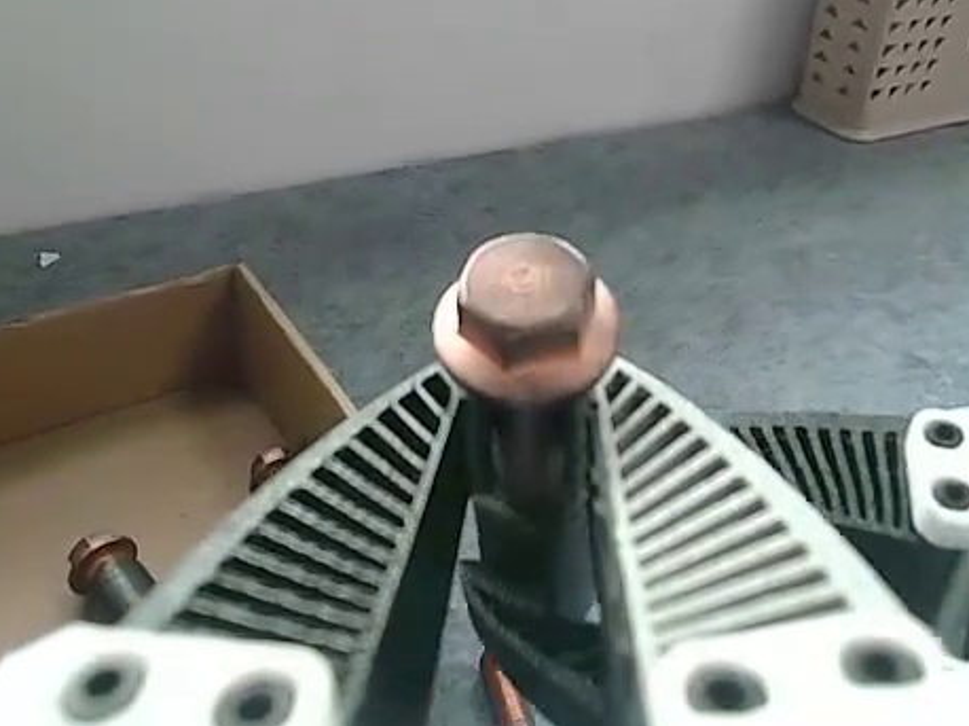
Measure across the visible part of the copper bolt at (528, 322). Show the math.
Actual span ≈ 1.9 cm
Edges: (467, 384), (587, 264)
Span in pixels = √((587 − 467)² + (384 − 264)²) = 170 px
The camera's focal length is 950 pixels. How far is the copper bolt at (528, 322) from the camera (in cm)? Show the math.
Distance = focal length × actual span / span in pixels = 950 × 1.9 / 170 = 10.6 cm
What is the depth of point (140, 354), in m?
0.360
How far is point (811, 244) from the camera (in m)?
0.529
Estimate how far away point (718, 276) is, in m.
0.491
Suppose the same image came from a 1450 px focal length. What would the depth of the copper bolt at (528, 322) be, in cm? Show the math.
Distance = focal length × actual span / span in pixels = 1450 × 1.9 / 170 = 16.2 cm
